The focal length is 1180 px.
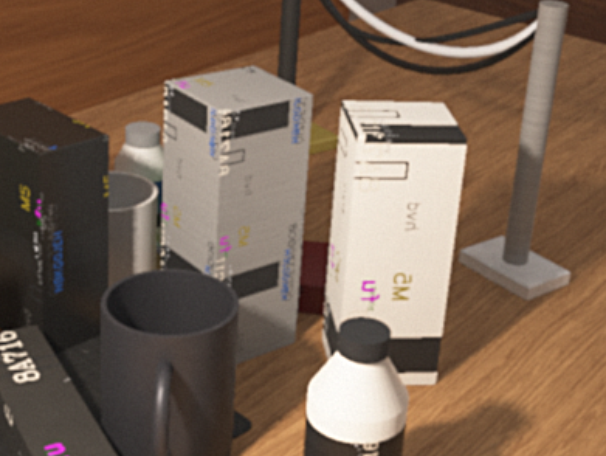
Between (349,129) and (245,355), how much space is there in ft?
0.641

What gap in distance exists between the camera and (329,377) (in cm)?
67.7

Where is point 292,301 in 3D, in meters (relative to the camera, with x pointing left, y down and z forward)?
(0.008, 0.055, 0.898)

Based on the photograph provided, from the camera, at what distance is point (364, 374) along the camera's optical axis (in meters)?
0.668

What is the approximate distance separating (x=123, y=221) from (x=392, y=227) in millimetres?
227

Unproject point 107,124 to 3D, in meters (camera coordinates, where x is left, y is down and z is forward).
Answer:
(0.212, -0.112, 1.296)

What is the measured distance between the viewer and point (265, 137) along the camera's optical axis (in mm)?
817

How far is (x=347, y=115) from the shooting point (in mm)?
816

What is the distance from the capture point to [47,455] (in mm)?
717

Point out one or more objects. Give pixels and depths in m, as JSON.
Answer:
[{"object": "mug", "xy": [169, 376], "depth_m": 0.697}, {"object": "box", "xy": [239, 194], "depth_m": 0.822}]

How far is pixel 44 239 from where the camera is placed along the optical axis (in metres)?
0.834

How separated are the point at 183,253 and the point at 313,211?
286mm

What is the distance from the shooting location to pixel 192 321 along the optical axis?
79.1 centimetres

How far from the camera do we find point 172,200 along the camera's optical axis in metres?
0.861
